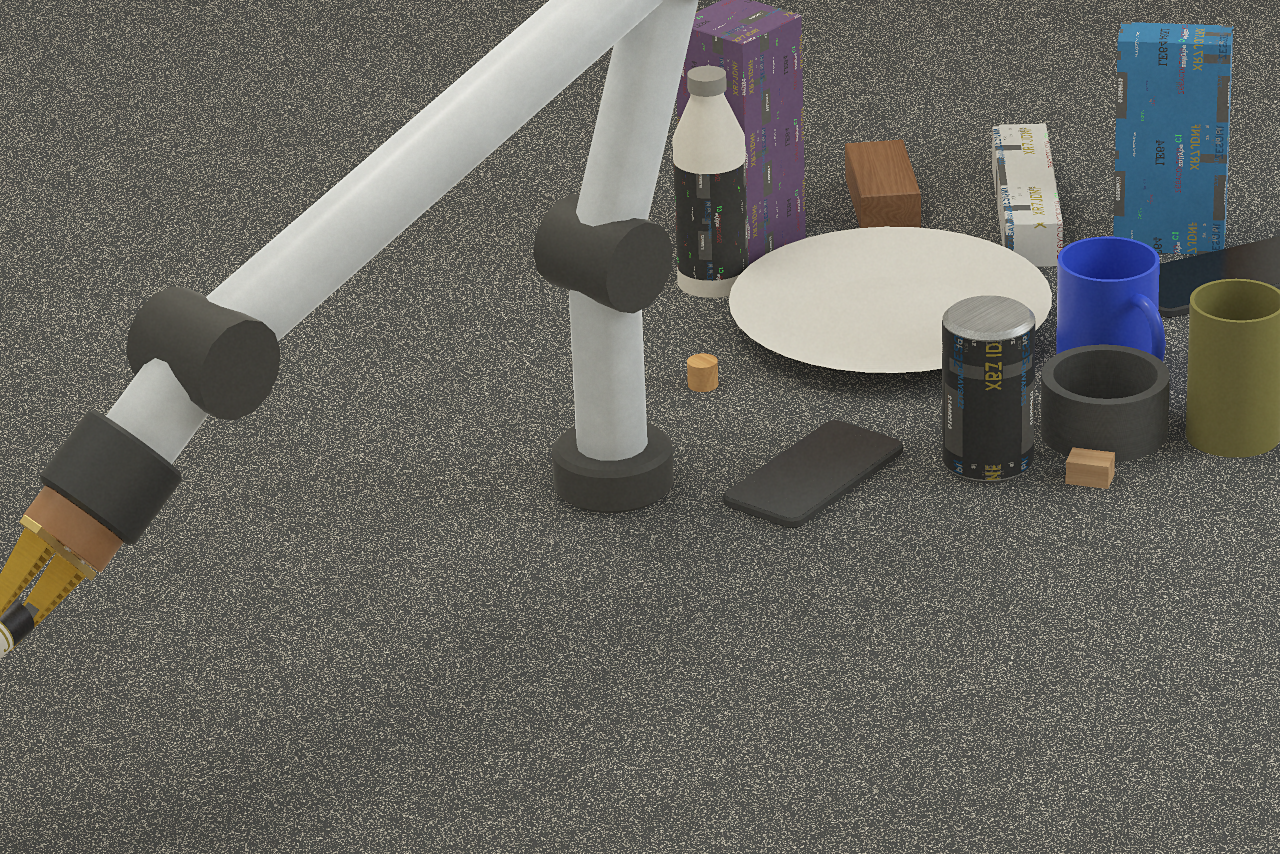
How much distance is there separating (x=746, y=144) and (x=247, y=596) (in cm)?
61.0

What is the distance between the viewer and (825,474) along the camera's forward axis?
287.7 centimetres

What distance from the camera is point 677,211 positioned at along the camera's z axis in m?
3.132

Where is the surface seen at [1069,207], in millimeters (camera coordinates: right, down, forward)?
(351, -179, 3268)

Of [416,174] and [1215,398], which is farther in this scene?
[1215,398]

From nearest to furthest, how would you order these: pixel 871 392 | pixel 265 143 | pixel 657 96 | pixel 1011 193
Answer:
pixel 657 96, pixel 871 392, pixel 1011 193, pixel 265 143

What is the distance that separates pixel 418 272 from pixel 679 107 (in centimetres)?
24.9

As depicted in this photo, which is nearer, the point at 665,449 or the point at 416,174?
the point at 416,174

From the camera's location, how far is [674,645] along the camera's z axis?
2.696 m

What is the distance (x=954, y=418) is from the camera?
112.51 inches

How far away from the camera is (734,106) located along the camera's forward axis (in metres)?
3.125

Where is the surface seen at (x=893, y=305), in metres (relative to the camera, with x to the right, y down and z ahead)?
(0.198, -0.095, 3.116)

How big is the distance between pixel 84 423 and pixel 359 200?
0.233 metres

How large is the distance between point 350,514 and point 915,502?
40.5 centimetres

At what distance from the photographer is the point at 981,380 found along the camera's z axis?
283.0 centimetres

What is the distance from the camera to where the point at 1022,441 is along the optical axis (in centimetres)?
286.3

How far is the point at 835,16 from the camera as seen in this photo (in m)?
3.635
